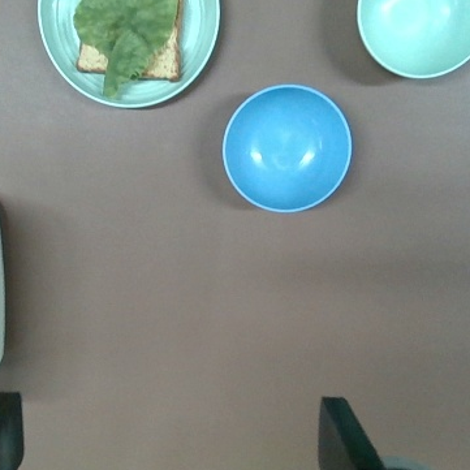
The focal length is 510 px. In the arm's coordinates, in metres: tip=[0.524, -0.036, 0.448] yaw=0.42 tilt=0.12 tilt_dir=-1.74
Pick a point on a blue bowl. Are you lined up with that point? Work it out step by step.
Blue bowl: pixel (287, 142)
Where the gripper would land: (218, 215)
Gap right in the picture ≈ 0.079 m
Gap up in the picture ≈ 0.085 m
Picture right, in the arm's axes = (cos(yaw), sin(yaw)) = (cos(0.42), sin(0.42)) = (0.913, 0.408)
Picture up, in the arm's axes = (-sin(yaw), cos(yaw)) = (-0.408, 0.913)
Move = gap right * picture right + gap up * picture up = 0.079 * (0.913, 0.408) + 0.085 * (-0.408, 0.913) = (0.037, 0.110) m
Target = tip + move = (0.524, -0.036) + (0.037, 0.110) = (0.561, 0.074) m
Distance to move = sqrt(0.037^2 + 0.110^2) = 0.116 m
Lined up (within 0.02 m)? 0.116 >= 0.02, so no
